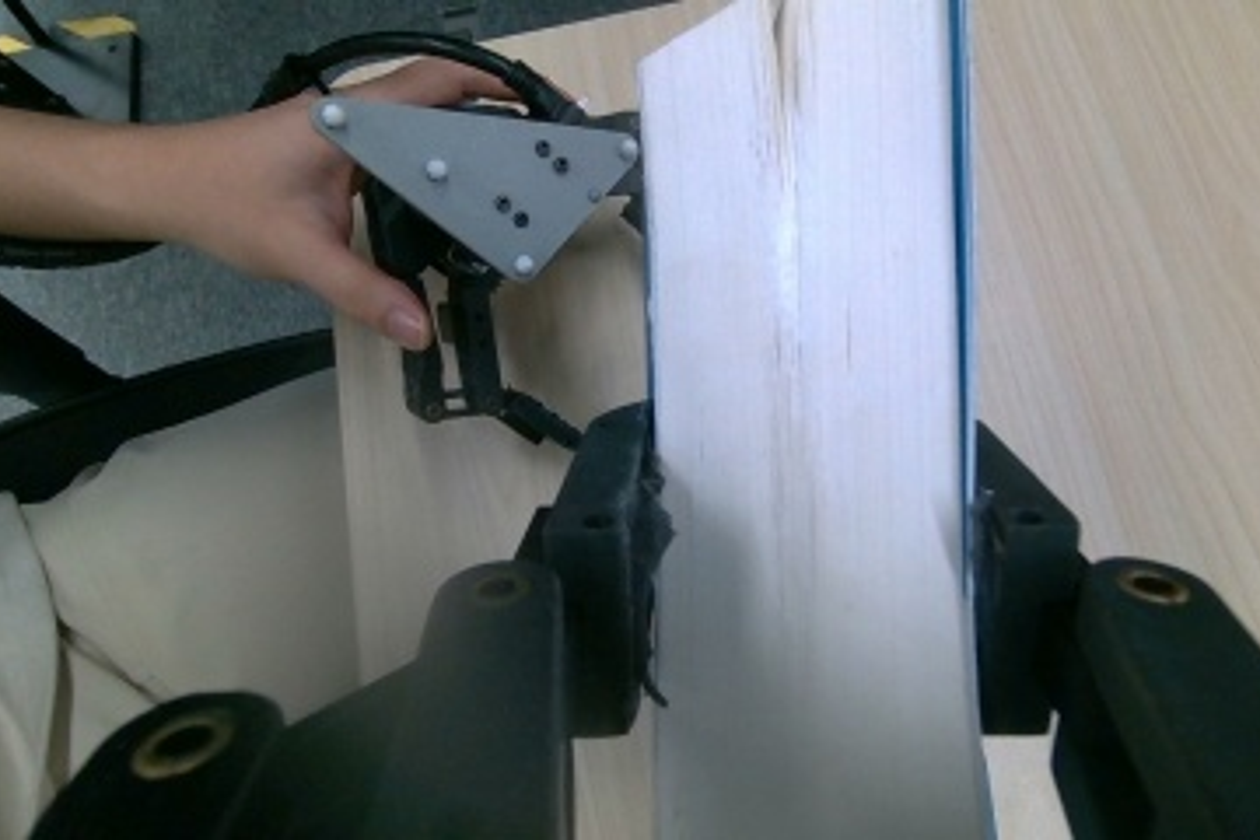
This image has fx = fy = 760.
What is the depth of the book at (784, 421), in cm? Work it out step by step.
Actual size ~ 3.4 cm
Opposite edges: (655, 424), (956, 418)
Size in pixels = sqrt((956 - 655)**2 + (424 - 418)**2) = 301 px
Depth = focal length * actual size / size in pixels = 760 * 3.4 / 301 = 8.6 cm
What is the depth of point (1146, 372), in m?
0.33
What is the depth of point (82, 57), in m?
1.22
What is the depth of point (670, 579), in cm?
8.9
